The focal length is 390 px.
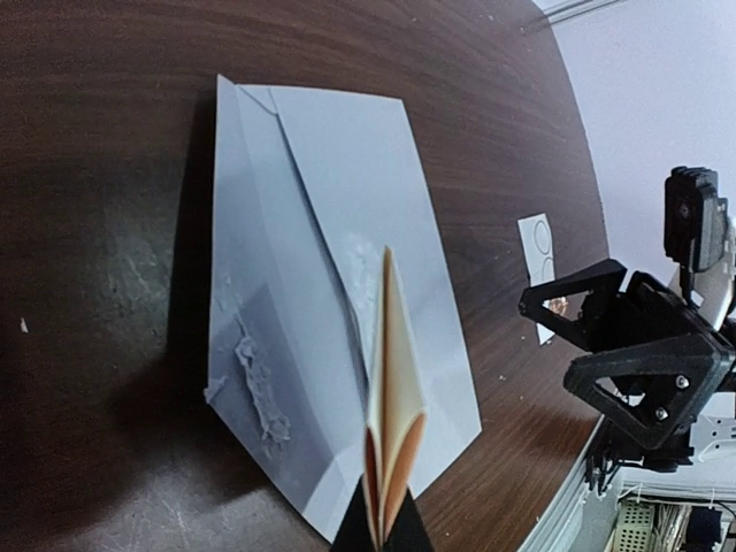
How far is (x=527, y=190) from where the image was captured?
34.1cm

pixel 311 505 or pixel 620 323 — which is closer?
pixel 311 505

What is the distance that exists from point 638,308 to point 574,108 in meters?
0.49

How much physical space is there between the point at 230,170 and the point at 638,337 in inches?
9.67

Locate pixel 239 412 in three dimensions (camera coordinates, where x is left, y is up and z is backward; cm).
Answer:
(5.1, -4.6, -13.2)

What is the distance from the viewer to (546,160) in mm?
396

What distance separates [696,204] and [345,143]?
0.18 m

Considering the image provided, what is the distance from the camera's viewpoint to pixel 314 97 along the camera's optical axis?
6.73 inches

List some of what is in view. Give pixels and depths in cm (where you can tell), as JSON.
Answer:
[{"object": "envelope", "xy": [334, 265], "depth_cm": 17.1}, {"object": "letter", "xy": [392, 428]}, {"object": "strip", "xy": [538, 246], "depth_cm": 34.1}]

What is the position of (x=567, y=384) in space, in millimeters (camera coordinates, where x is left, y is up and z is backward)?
(-90, -46, -166)

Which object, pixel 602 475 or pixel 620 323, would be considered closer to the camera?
pixel 620 323

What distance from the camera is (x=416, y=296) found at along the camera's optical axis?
21.0 centimetres

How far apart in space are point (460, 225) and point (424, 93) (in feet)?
0.31

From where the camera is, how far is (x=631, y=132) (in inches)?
22.44

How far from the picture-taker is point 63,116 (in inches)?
3.67

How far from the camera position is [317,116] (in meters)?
0.17

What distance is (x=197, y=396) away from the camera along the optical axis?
12.4 centimetres
